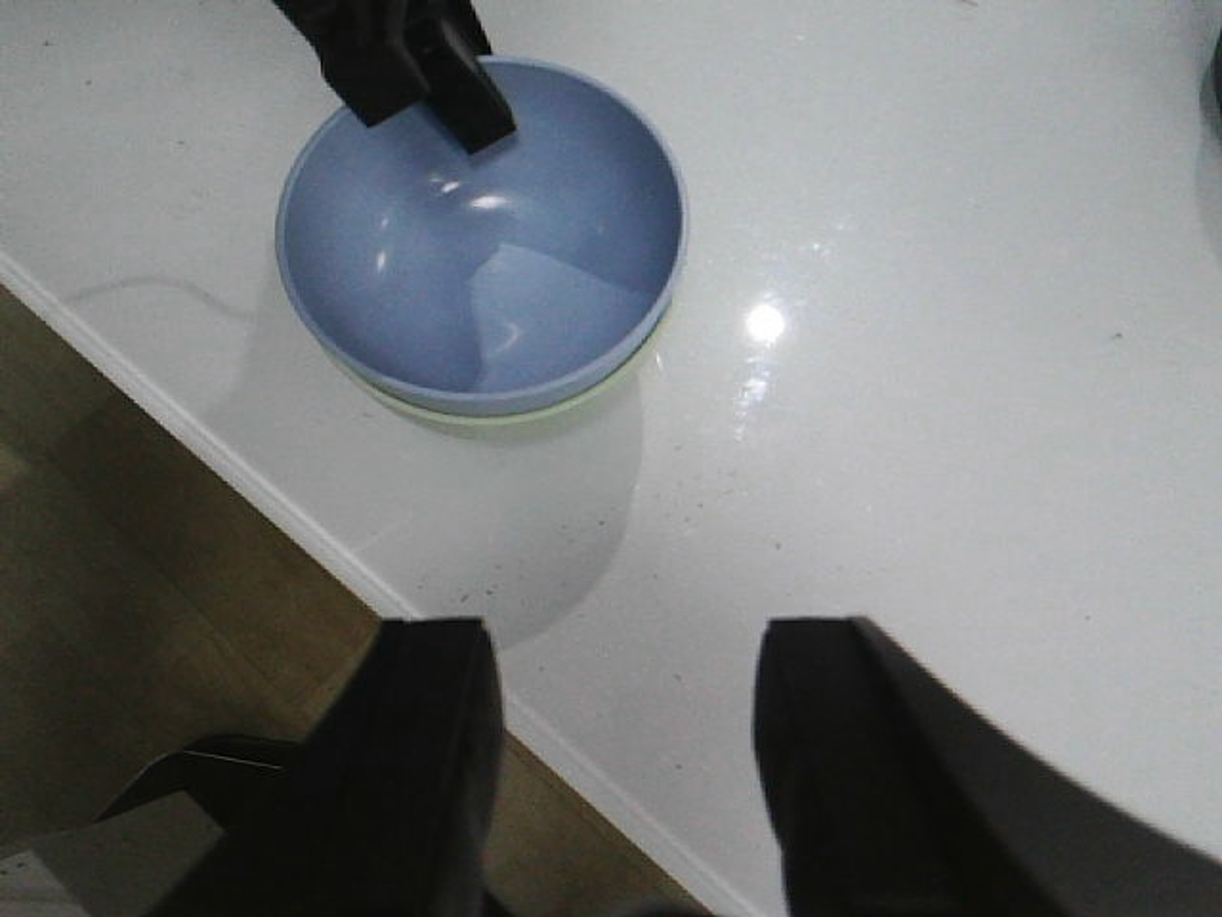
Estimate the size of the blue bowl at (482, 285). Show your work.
Real size ≈ 13.6 cm
Opposite edges: (296, 311), (676, 177)
Size in the image = sqrt((676 - 296)^2 + (311 - 177)^2) = 403 px
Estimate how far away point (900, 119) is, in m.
0.437
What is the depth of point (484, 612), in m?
0.337
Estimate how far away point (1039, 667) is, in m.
0.328
